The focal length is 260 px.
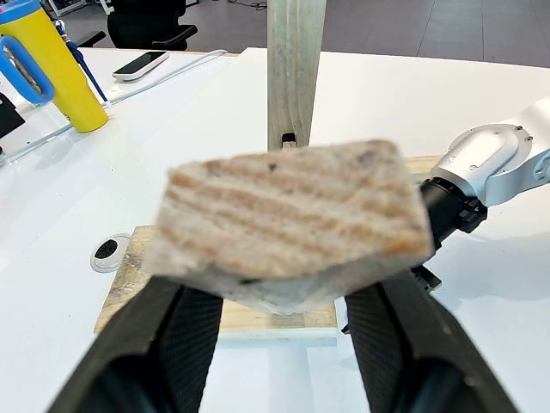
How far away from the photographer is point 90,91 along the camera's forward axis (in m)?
0.523

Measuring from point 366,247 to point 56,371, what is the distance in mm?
335

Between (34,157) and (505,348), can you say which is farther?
(34,157)

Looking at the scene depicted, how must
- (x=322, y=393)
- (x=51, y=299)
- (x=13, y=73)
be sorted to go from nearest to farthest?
(x=322, y=393) < (x=51, y=299) < (x=13, y=73)

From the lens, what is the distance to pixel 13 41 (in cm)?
38.8

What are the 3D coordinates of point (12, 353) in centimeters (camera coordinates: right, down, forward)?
(-27.8, 13.3, 26.3)

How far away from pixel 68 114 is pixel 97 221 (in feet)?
0.987

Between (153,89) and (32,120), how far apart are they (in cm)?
26.5

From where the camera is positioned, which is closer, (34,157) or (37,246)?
(37,246)

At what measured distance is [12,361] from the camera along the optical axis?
0.257 m

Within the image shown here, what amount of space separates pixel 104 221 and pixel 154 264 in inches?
14.53

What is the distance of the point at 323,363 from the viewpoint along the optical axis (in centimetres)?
23.5

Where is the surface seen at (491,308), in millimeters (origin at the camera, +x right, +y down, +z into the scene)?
(203, 80, 250)

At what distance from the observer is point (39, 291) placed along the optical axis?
0.304 meters

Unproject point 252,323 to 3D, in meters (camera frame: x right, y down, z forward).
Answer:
(-0.025, 0.089, 0.235)

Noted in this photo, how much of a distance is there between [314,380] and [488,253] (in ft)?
0.753

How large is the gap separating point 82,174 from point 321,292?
19.77 inches

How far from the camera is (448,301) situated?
258mm

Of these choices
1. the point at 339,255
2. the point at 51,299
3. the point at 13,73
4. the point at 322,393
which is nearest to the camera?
the point at 339,255

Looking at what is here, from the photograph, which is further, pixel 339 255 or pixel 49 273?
pixel 49 273

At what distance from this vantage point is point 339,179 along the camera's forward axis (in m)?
0.061

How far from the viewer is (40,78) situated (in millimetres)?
435

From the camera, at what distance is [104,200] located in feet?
1.261
